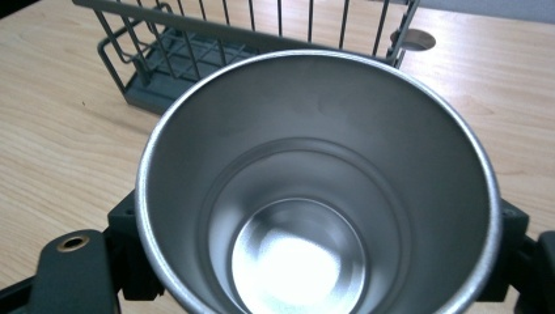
* **depth of the steel cup @ (x=314, y=190):** 109 millimeters
* **est. distance pixel (x=384, y=213) to the steel cup @ (x=314, y=190):** 28 millimeters
* **dist pixel (x=401, y=141) to pixel (x=427, y=242):** 27 millimeters
* **far object pixel (x=490, y=88) vs pixel (x=384, y=213):** Pixel (x=490, y=88)
* **depth to pixel (x=427, y=242):** 70 millimeters
* **pixel (x=401, y=141) depth:** 78 millimeters
* **distance camera to pixel (x=340, y=246):** 105 millimeters
